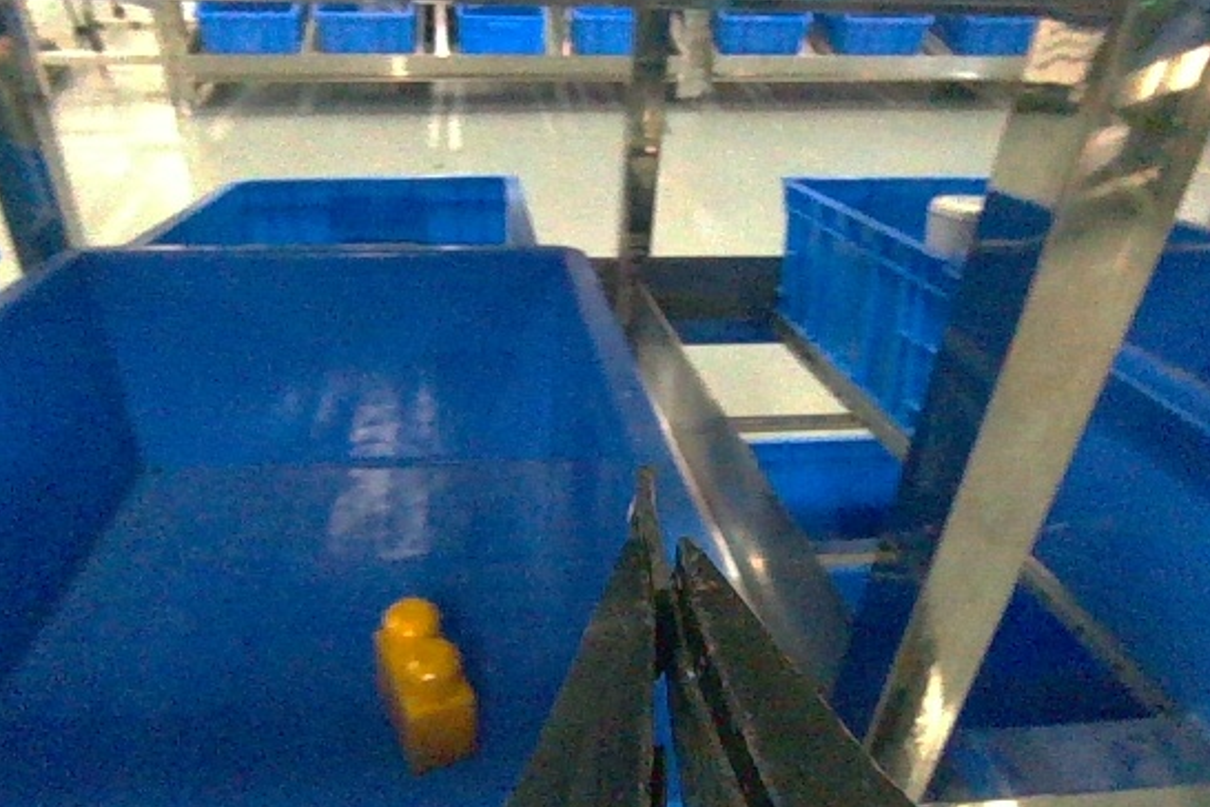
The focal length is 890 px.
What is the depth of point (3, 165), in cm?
93.3
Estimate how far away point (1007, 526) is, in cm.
31.6
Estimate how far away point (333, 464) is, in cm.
66.1
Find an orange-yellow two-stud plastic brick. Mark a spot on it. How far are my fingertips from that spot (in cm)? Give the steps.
Where the fingertips would meet: pixel (654, 572), depth ≈ 10.0 cm
Orange-yellow two-stud plastic brick: pixel (431, 699), depth ≈ 40.9 cm
Ahead = object depth − fingertip depth = 40.9 − 10.0 = 30.9 cm
Right of the fingertips ≈ -7.6 cm
Down from the fingertips ≈ 12.9 cm
Straight-line distance = √(ahead² + right² + down²) = √(30.9² + (-7.6)² + 12.9²) = 34.3 cm
